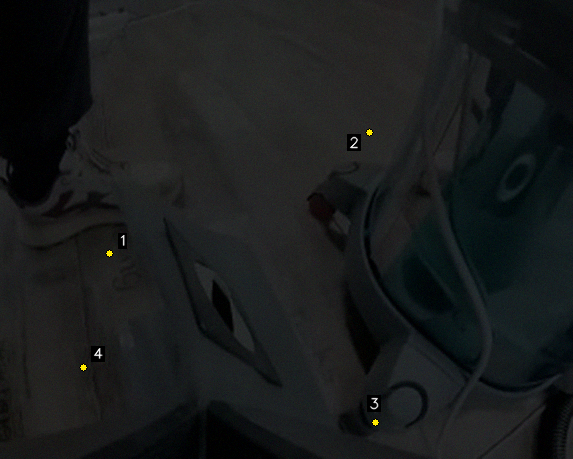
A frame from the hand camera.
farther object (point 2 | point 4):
point 2
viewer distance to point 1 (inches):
15.3
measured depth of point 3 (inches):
9.9
